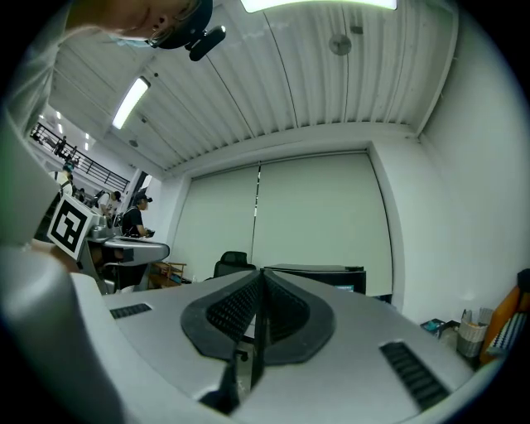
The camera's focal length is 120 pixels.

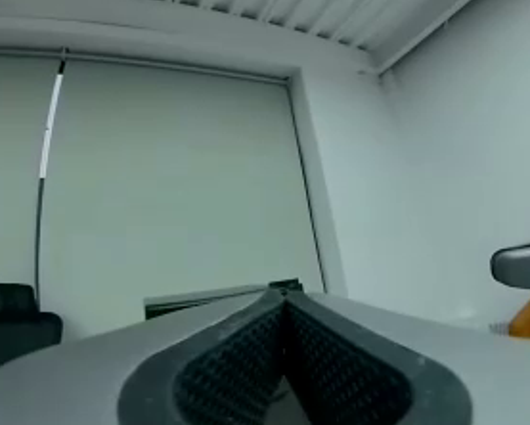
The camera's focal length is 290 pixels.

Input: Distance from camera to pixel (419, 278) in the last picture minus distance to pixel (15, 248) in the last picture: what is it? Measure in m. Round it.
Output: Pixel (419, 278) in the last picture is 0.9 metres farther back.
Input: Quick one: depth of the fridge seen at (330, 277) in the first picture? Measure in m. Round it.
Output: It's roughly 0.4 metres from the lens.
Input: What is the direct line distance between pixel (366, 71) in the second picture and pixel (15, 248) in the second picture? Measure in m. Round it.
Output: They're about 3.0 metres apart.
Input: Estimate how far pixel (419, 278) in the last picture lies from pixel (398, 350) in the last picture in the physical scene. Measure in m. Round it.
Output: approx 2.5 metres
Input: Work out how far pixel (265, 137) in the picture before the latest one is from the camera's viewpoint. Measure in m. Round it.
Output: The camera is 1.9 metres from pixel (265, 137) in the picture before the latest one.
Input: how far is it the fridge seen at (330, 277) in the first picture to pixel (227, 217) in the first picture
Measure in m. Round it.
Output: Roughly 1.8 metres in a straight line.
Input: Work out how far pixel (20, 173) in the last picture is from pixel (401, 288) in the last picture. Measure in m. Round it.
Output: It's about 2.6 metres.
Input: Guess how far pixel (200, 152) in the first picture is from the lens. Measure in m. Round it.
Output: Roughly 2.4 metres.
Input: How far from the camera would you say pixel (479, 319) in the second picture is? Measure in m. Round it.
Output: It's roughly 2.0 metres from the lens.
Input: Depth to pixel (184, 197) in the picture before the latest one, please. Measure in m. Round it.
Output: The camera is 2.5 metres from pixel (184, 197) in the picture before the latest one.
